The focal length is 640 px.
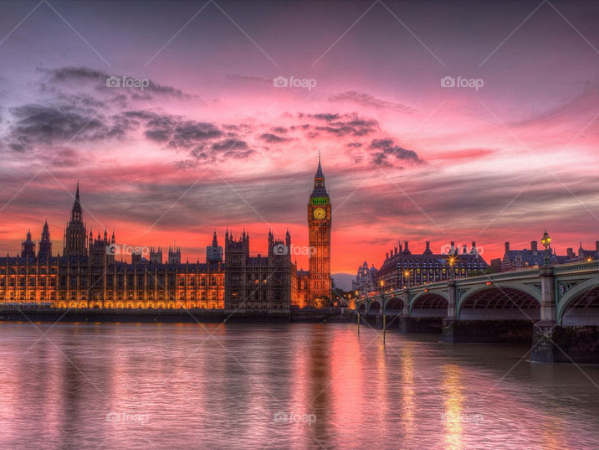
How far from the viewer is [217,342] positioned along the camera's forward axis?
6006 centimetres

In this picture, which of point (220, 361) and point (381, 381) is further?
point (220, 361)

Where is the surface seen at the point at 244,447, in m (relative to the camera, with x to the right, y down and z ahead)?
(-1.41, 5.71, 16.46)

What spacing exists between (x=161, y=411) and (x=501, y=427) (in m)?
10.9

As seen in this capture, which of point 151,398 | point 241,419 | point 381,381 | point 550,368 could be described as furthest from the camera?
point 550,368

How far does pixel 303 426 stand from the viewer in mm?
19075

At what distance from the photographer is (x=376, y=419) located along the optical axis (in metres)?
20.4

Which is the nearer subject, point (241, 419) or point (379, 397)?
point (241, 419)

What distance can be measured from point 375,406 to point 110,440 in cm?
977

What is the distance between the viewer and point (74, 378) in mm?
29808

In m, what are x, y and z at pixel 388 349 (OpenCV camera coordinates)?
(7.32, 10.20, 53.02)

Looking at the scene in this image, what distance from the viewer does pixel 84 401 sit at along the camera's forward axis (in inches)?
907

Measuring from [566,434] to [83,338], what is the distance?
54224mm

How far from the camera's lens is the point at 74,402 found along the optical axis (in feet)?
74.8

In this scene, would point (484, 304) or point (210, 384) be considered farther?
point (484, 304)

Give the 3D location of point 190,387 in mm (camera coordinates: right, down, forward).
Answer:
(-4635, 6889, 27033)

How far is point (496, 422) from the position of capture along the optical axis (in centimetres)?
2032

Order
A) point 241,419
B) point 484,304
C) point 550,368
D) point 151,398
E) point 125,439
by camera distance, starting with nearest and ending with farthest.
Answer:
point 125,439 → point 241,419 → point 151,398 → point 550,368 → point 484,304

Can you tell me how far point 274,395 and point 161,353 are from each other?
874 inches

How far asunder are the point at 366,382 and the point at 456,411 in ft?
26.3

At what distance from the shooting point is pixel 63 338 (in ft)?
210

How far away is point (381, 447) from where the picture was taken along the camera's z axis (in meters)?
16.6

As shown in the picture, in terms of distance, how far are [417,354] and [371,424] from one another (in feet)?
93.3
